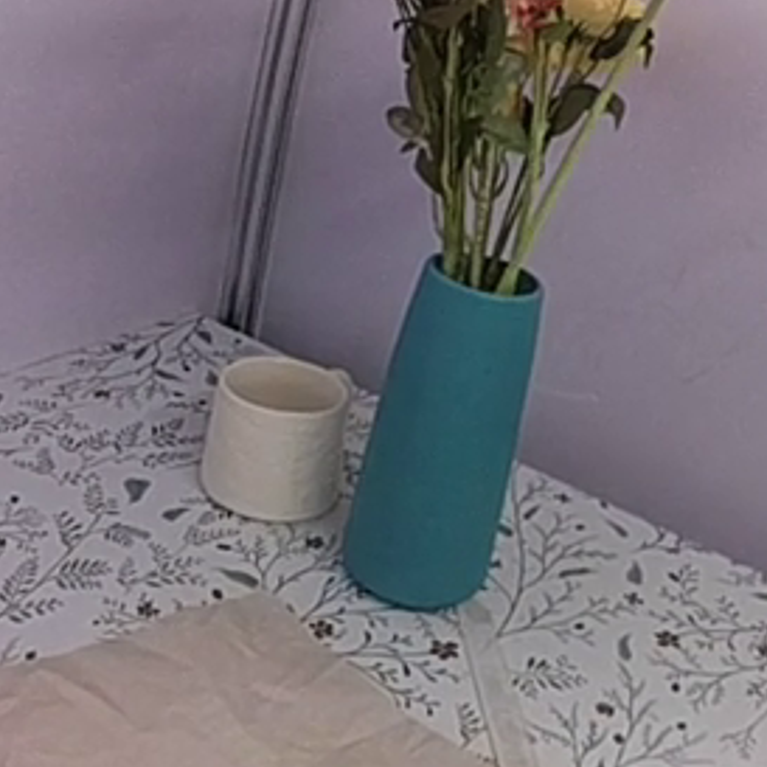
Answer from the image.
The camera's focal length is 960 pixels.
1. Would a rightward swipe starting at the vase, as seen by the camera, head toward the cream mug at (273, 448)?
no
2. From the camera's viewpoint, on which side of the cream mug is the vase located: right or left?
right
